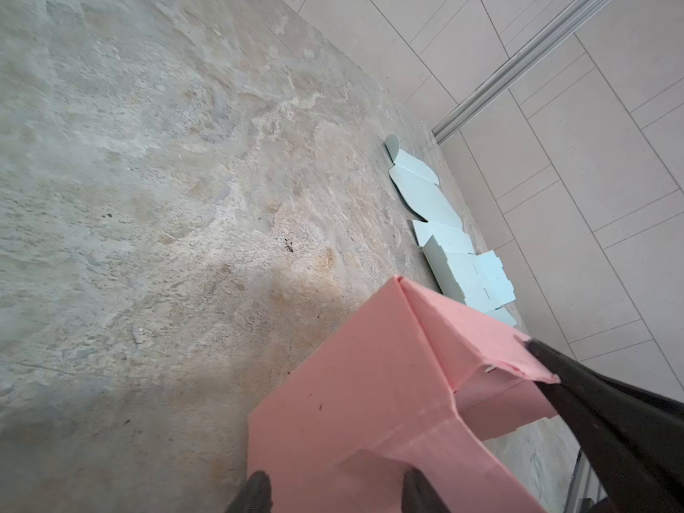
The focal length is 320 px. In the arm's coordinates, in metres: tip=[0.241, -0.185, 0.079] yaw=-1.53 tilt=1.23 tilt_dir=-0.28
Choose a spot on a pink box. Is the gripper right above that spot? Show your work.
Pink box: at (413, 385)
Where the gripper would land: (333, 488)
Error right in the picture ≈ 0.001 m
Error up in the picture ≈ 0.020 m
Picture right, in the arm's axes = (cos(yaw), sin(yaw)) = (cos(-1.53), sin(-1.53)) = (0.041, -0.999)
Picture up, in the arm's axes = (-sin(yaw), cos(yaw)) = (0.999, 0.041)
Move = error right · picture right + error up · picture up = 0.001 · (0.041, -0.999) + 0.020 · (0.999, 0.041) = (0.020, 0.000) m
Target = tip + move = (0.241, -0.185) + (0.020, 0.000) = (0.261, -0.185) m
Length of the move = √(0.020² + 0.000²) = 0.02000 m
Lined up (within 0.02 m)? 0.02000 ≥ 0.02, so no
